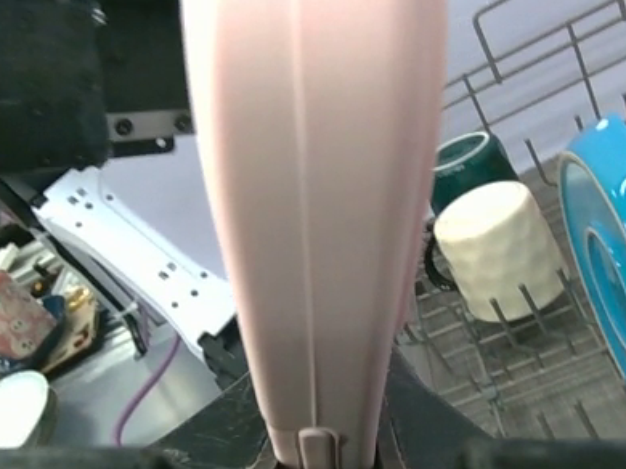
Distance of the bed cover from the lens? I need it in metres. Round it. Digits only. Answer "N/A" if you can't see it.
N/A
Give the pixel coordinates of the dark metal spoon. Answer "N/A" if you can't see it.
N/A
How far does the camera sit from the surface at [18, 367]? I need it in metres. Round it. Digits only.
0.93
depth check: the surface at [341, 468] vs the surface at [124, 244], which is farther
surface at [124, 244]
